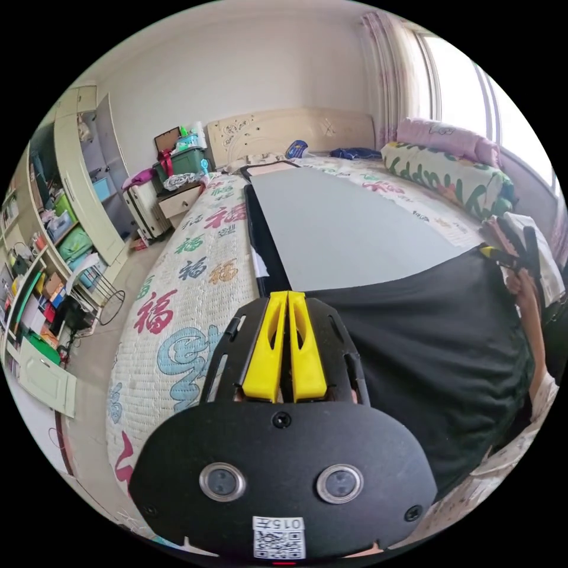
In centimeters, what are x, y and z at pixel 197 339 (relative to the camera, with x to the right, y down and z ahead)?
(-17.6, 9.7, 28.6)

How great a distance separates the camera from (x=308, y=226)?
0.48 meters

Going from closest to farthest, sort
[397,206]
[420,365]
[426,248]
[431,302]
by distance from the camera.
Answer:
[420,365] → [431,302] → [426,248] → [397,206]

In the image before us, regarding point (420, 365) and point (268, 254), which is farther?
point (268, 254)

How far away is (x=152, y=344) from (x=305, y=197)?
29.08 inches

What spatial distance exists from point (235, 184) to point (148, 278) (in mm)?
1053

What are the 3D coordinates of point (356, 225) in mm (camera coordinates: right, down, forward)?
(204, -193, 454)

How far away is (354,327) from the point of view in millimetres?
248

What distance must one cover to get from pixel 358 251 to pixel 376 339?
0.22 metres

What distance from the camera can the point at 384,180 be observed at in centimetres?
87.6

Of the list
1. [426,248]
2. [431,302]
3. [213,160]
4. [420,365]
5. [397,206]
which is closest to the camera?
[420,365]

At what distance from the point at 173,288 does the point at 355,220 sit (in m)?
0.58

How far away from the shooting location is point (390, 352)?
0.21 meters

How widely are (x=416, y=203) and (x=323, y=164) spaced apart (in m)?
1.07

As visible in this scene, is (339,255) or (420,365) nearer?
(420,365)

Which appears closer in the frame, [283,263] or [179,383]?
[179,383]

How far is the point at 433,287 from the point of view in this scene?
0.27 meters

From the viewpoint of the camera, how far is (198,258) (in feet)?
1.55

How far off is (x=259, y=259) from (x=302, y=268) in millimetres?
116

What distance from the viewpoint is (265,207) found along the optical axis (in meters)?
0.62

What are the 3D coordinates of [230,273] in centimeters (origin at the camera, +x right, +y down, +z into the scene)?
(-14.4, -4.0, 39.4)

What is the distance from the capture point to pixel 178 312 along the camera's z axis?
33.5cm

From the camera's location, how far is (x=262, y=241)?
1.506 ft
